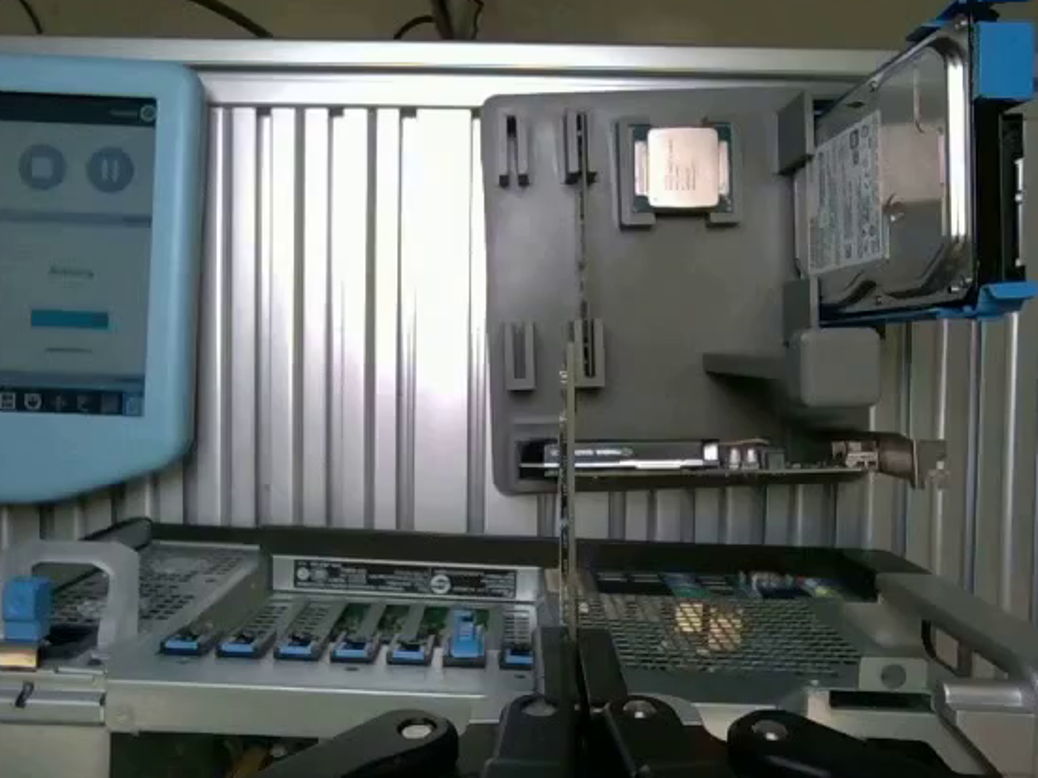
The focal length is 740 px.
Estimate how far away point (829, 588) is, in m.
0.382
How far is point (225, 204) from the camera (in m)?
0.409
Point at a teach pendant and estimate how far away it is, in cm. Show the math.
Position in the image: (42, 232)
Opposite edges: (59, 57), (59, 498)
Span in the image = 498 − 57 = 441 px
Actual span ≈ 22.4 cm
Depth = focal length × actual span / span in the image = 740 × 22.4 / 441 = 37.6 cm
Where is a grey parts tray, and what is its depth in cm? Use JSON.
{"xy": [741, 306], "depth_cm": 40.5}
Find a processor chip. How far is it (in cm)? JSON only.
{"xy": [681, 168], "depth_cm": 38.9}
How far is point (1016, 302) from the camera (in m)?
0.251
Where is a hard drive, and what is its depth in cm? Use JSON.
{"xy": [892, 176], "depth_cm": 29.6}
